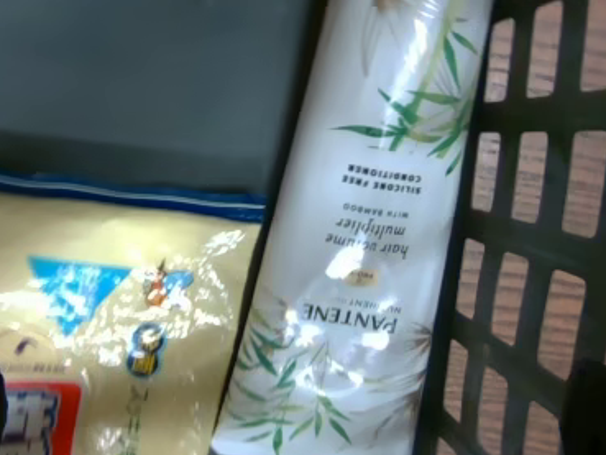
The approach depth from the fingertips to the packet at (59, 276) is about 80 mm.
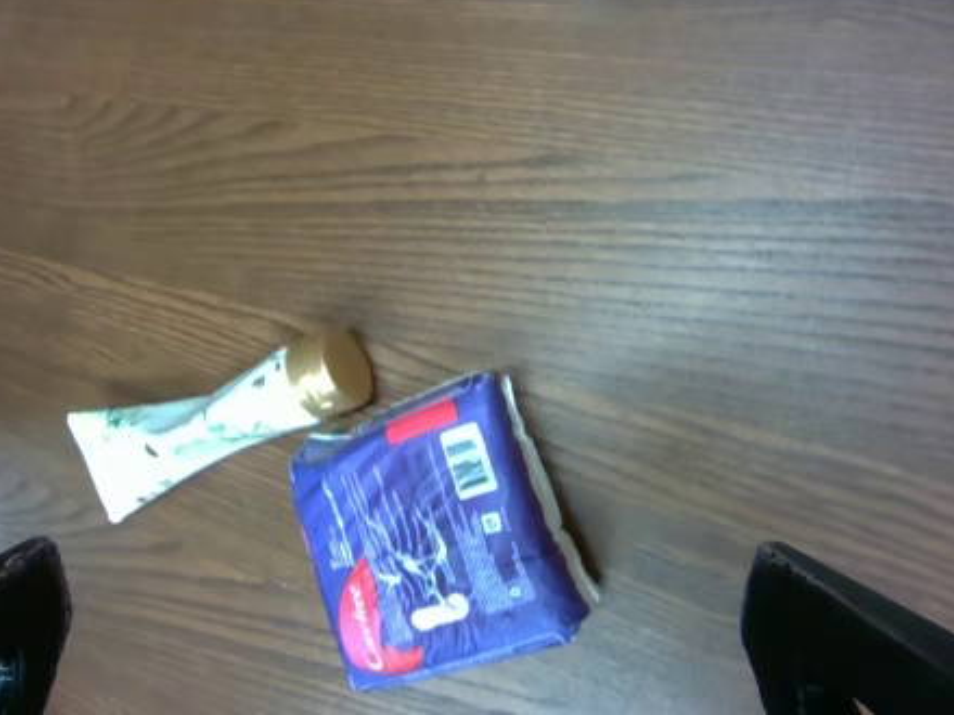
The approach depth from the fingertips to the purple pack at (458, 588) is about 176 mm.
